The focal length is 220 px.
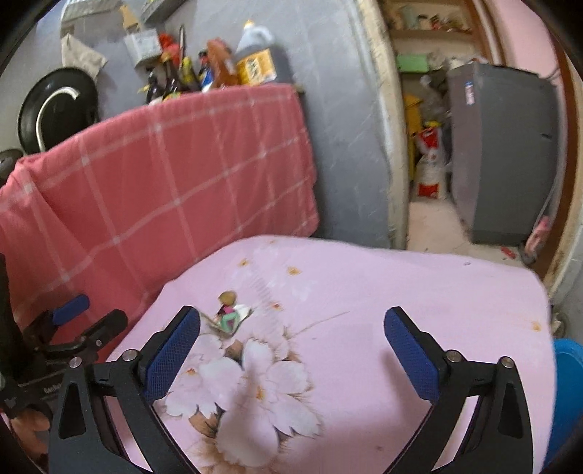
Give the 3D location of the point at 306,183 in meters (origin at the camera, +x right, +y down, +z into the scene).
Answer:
(0.045, -0.157, 0.570)

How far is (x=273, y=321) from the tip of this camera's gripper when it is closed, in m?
0.08

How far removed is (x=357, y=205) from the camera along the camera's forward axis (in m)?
0.66

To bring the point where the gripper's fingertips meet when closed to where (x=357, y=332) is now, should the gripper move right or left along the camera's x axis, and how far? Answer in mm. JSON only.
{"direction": "right", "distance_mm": 54}

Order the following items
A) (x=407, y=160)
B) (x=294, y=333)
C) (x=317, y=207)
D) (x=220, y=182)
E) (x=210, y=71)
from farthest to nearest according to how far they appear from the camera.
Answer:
(x=317, y=207)
(x=407, y=160)
(x=210, y=71)
(x=220, y=182)
(x=294, y=333)

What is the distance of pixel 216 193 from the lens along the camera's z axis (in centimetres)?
34.1

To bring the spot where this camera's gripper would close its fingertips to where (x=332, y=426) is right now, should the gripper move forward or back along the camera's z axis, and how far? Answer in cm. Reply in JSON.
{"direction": "back", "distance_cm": 2.4}

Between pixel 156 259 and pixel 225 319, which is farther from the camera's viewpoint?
pixel 156 259

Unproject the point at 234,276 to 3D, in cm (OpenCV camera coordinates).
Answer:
(-6.5, 3.9, 25.8)

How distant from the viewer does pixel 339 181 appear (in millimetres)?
644

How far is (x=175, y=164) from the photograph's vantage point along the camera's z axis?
0.27 m

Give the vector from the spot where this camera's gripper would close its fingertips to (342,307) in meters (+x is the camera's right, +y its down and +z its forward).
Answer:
(0.047, 0.022, 0.066)

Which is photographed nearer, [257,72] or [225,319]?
[225,319]

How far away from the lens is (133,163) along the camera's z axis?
211 millimetres

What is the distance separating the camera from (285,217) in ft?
1.70

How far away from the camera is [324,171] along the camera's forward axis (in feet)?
2.12

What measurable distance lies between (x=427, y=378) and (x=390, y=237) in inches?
26.55

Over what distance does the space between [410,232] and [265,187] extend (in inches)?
36.34

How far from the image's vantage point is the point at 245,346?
177 millimetres

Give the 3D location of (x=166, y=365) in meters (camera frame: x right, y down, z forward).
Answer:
(-0.050, 0.049, 0.071)

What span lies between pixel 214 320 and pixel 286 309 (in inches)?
2.93

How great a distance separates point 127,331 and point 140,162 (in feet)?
0.74

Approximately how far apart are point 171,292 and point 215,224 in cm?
14.1

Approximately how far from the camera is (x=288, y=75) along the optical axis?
1.599 ft

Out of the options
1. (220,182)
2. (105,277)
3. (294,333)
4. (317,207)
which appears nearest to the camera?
(294,333)

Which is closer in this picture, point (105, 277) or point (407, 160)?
point (105, 277)

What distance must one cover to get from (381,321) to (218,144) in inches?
13.01
